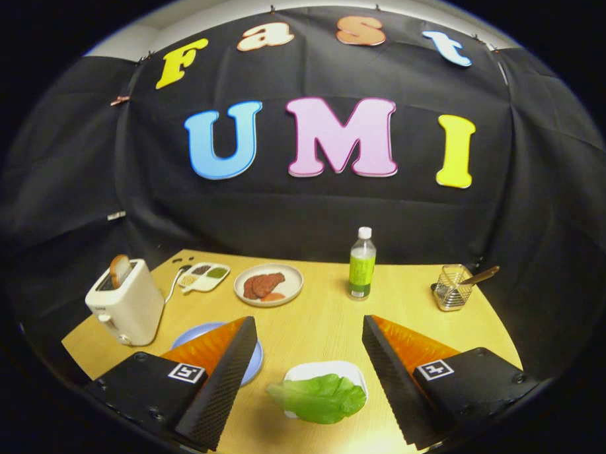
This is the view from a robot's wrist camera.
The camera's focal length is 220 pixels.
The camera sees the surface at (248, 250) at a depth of 33.3 inches.
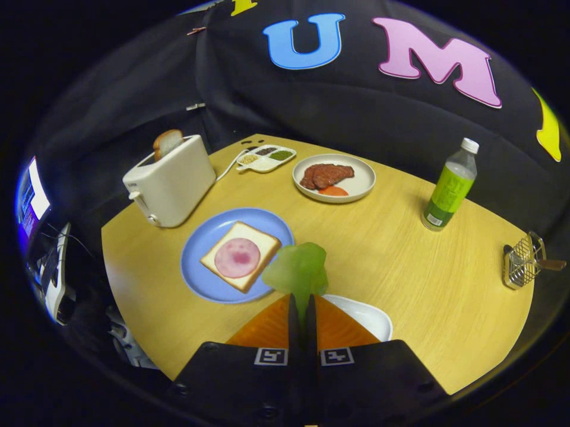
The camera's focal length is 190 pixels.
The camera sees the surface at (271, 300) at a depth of 10.1 inches.
